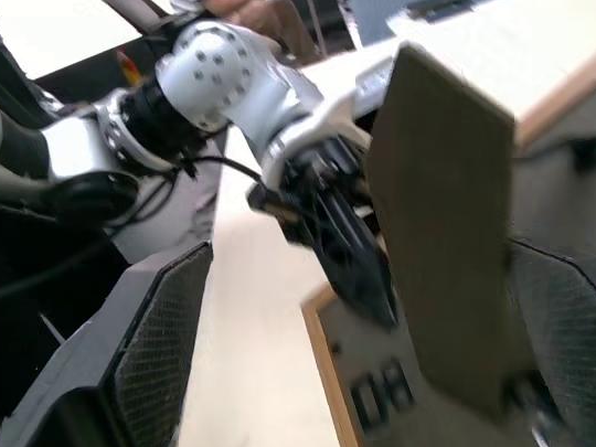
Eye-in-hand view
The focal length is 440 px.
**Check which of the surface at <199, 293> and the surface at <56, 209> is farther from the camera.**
The surface at <56, 209>

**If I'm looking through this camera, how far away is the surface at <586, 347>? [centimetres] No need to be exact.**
Approximately 7 cm

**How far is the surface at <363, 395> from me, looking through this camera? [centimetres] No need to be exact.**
Approximately 21 cm

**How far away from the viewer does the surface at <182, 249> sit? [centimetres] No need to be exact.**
Approximately 9 cm

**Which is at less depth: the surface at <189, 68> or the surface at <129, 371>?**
The surface at <129, 371>

